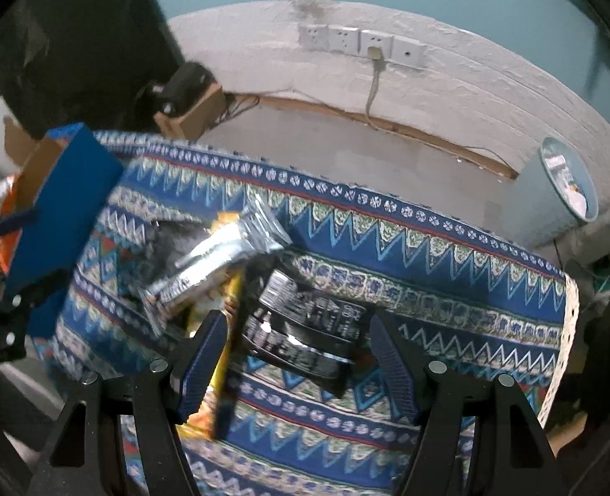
Q: Camera-to-spot at pixel (279, 203) range? [centimeters]
A: 25.1
Q: How much distance separates the camera from the spot at pixel (362, 361)? [centimeters]
A: 20.9
Q: From this vantage point, how far off is the spot at pixel (445, 89)? [centimeters]
A: 51.2
Q: Tell me the distance between the camera and the spot at pixel (127, 362). [centimeters]
A: 21.6
Q: Work out how far the spot at pixel (332, 121) is from the camera's viewpoint. [centimeters]
A: 77.6
Q: Is the spot at pixel (126, 250) more remote from the camera than the spot at pixel (333, 384)? Return a boolean.
A: true
